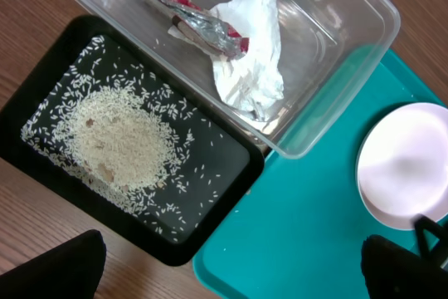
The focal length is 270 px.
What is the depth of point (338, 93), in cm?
29.4
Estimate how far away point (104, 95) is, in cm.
33.1
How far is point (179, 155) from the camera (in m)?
0.35
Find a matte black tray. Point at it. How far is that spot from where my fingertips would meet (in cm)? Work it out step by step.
Where the fingertips would meet: pixel (232, 245), depth ~ 9.5 cm
Matte black tray: pixel (232, 159), depth ~ 36.6 cm
Forward = object depth - fingertip depth = 36.6 - 9.5 = 27.1 cm
Right of the fingertips ~ -0.2 cm
Down from the fingertips ~ -2.2 cm
Total distance = sqrt(forward**2 + right**2 + down**2) = sqrt(27.1**2 + (-0.2)**2 + (-2.2)**2) = 27.2 cm
